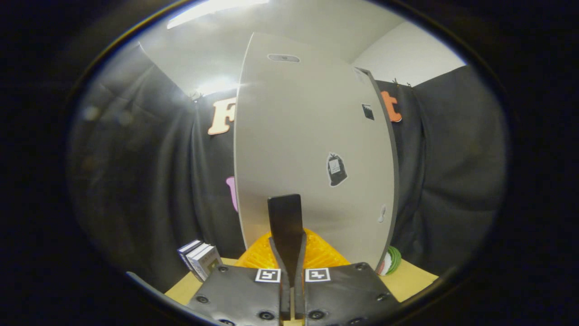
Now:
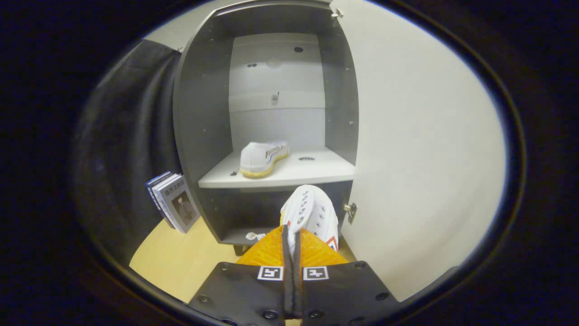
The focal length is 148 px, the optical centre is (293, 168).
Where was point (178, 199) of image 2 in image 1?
[211, 265]
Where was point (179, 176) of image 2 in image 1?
[210, 247]
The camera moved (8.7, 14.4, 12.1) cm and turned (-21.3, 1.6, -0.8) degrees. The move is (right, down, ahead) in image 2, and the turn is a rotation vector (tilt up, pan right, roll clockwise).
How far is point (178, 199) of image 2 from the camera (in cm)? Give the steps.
Match in image 1: (211, 265)
Lens distortion: too large to triangulate
Estimated depth: about 44.9 cm
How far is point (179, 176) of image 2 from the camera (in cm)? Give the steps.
Match in image 1: (210, 247)
Lens distortion: too large to triangulate
Estimated depth: about 47.1 cm
